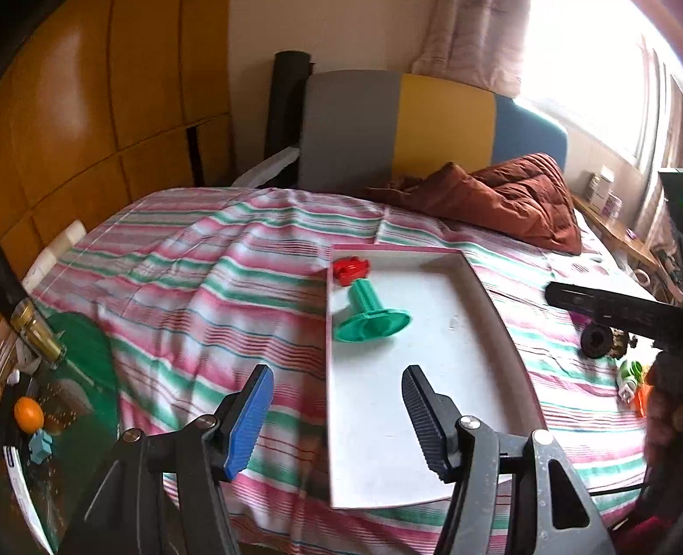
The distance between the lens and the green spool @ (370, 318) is 24.3 cm.
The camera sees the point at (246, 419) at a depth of 7.8 cm.
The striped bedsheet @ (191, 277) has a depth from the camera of 34.1 cm.
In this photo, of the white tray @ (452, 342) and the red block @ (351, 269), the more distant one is the red block.
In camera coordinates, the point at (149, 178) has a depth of 76.4 cm.
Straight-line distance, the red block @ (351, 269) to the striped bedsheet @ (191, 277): 22.6 cm.
